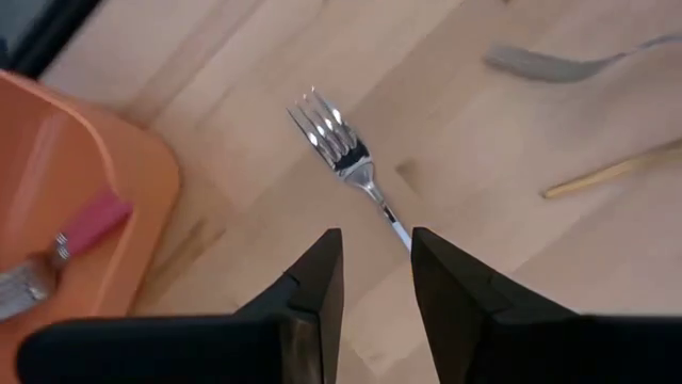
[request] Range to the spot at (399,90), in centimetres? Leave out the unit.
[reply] 21.8
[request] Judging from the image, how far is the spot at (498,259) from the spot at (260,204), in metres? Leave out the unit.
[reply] 0.157
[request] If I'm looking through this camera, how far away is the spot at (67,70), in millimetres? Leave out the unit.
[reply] 259
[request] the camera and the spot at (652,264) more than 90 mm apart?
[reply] Yep
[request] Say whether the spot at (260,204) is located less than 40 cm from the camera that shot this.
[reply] Yep
